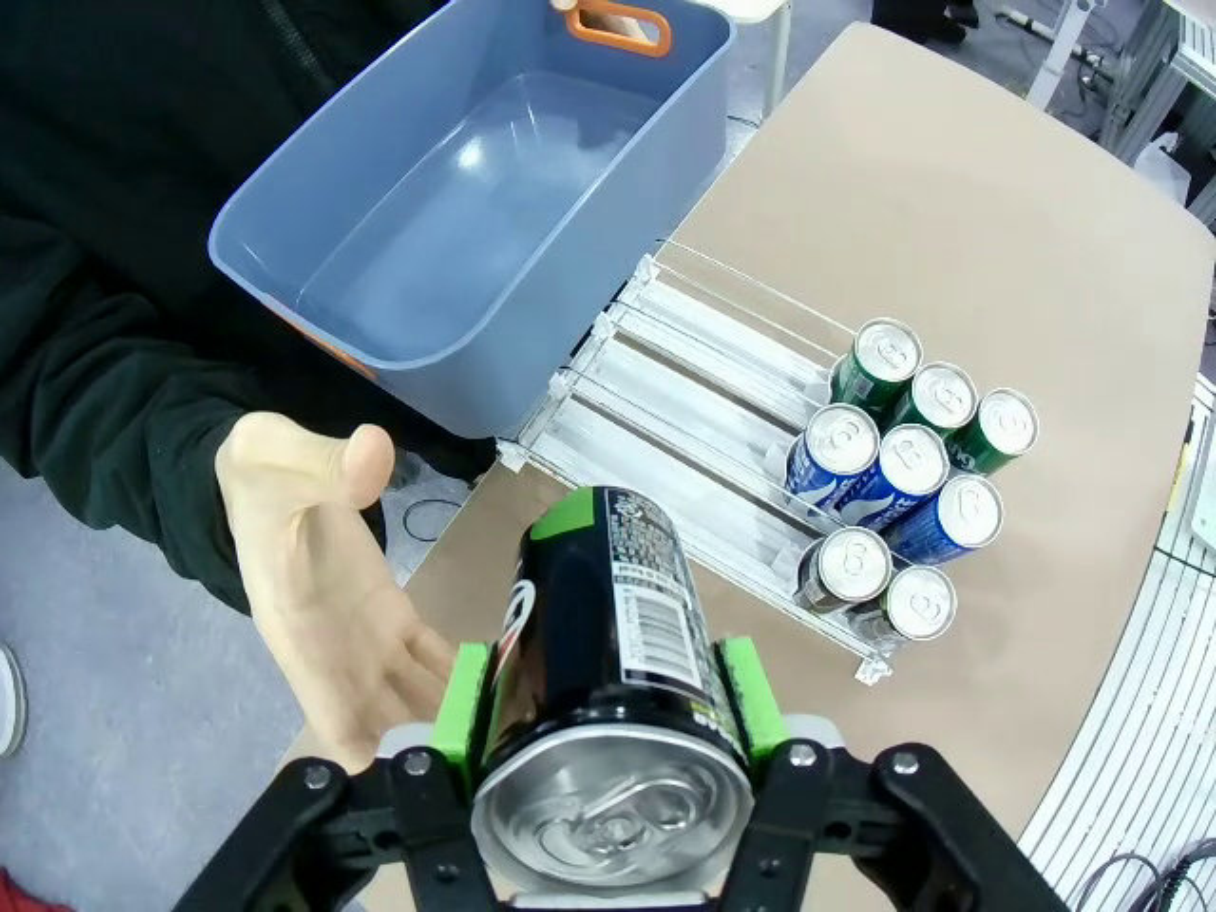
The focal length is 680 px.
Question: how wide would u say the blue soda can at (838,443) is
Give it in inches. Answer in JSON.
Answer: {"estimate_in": 1.9}

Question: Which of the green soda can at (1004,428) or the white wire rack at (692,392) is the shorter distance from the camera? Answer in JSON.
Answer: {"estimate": "green soda can"}

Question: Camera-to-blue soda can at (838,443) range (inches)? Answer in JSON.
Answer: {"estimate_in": 17.9}

